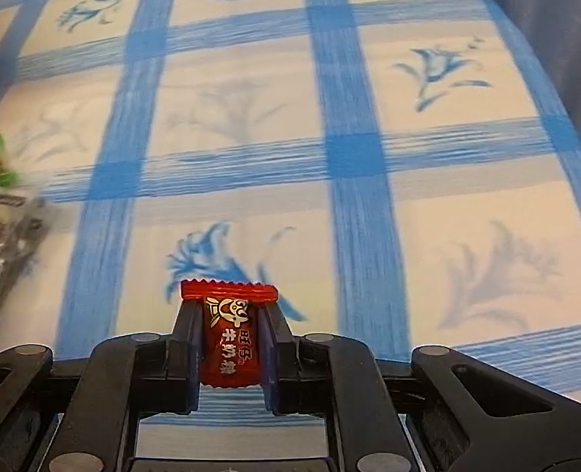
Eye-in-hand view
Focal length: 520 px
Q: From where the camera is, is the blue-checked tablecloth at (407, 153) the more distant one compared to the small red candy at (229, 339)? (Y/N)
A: Y
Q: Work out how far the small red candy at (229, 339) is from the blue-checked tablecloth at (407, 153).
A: 15.1 cm
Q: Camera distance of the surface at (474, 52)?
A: 27.9 cm
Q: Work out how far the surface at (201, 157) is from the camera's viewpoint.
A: 26.1 cm
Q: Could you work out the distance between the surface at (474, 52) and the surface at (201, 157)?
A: 16.8 cm
